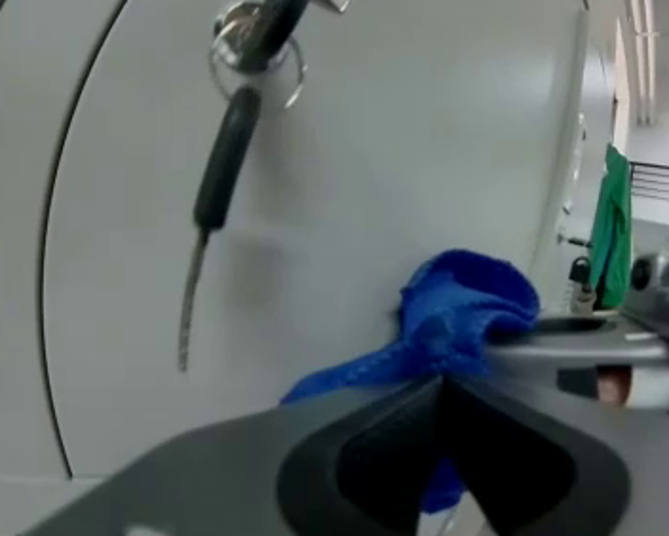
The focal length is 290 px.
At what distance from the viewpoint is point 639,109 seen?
2.999 meters

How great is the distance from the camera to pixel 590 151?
0.800 feet

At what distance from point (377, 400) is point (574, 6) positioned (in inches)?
15.77

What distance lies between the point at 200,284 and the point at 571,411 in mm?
108

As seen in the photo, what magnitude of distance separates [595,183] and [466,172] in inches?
14.72

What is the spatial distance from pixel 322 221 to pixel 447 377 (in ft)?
0.236

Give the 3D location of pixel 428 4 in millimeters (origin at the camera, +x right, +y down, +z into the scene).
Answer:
(32, -114, 90)

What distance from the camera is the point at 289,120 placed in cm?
8.4

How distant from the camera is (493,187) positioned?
0.150m

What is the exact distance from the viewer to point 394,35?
0.291ft

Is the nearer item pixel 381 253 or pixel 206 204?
pixel 206 204

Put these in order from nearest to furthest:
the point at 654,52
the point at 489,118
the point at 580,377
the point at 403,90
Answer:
1. the point at 580,377
2. the point at 403,90
3. the point at 489,118
4. the point at 654,52

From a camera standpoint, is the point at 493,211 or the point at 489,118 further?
the point at 493,211

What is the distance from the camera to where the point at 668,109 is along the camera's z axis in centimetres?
255.6

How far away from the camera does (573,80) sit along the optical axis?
18.2cm

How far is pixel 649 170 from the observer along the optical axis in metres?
3.225

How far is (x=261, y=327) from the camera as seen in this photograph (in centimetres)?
10.0

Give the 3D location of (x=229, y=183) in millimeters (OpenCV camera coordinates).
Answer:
(-20, -15, 52)

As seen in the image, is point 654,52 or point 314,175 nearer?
point 314,175

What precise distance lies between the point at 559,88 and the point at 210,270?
0.295 metres

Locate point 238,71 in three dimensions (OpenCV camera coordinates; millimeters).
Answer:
(-30, -52, 71)

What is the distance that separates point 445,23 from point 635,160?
7070mm

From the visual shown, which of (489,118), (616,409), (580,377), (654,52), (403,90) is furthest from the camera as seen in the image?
(654,52)
